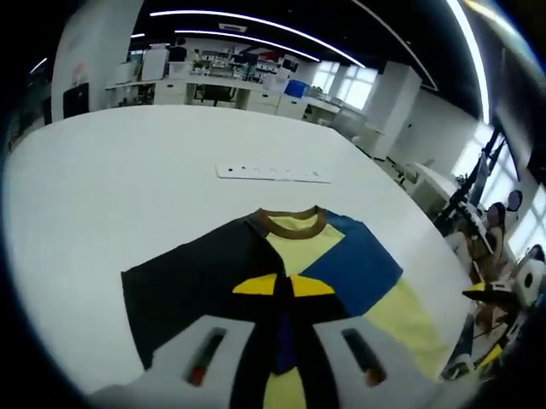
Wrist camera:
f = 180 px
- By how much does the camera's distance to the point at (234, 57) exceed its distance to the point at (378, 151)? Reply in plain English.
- That's about 0.73 m.
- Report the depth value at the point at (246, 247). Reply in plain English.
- The camera is 0.24 m from the point at (246, 247).
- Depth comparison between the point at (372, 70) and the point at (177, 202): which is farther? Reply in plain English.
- The point at (372, 70) is deeper.
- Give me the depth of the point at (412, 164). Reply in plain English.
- It's 1.80 m away.
